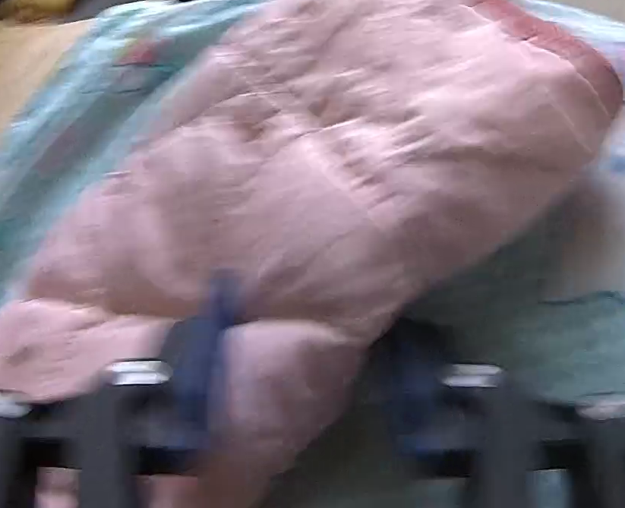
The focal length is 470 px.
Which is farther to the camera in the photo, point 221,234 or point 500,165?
point 221,234

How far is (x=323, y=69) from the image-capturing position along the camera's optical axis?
12.0 centimetres

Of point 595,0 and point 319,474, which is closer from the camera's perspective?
point 319,474

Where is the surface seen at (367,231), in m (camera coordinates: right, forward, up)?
(0.011, 0.092, 0.004)

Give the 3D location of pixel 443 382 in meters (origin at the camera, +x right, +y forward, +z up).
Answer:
(0.023, 0.079, -0.023)

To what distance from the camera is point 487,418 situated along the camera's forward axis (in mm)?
70

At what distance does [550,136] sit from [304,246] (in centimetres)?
5.7

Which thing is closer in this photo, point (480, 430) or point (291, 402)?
point (480, 430)

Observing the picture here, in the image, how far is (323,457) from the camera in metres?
0.124

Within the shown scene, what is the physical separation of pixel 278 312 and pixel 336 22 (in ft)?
0.272

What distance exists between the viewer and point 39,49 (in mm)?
470

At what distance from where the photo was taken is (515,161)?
0.284ft

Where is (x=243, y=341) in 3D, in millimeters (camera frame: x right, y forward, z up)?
(-14, 97, -19)

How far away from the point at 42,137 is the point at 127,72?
0.088m

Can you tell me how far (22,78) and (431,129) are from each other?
0.545 meters

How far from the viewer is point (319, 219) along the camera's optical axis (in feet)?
0.324

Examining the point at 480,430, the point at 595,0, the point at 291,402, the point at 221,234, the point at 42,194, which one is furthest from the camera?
the point at 595,0

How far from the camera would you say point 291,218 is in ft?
0.340

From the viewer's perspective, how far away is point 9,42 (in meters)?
0.581

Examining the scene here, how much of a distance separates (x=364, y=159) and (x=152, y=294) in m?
0.067

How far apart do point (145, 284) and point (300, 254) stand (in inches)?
1.95

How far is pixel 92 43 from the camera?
352 mm

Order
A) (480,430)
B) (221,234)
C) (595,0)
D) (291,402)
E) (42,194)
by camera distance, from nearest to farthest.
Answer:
(480,430)
(291,402)
(221,234)
(42,194)
(595,0)
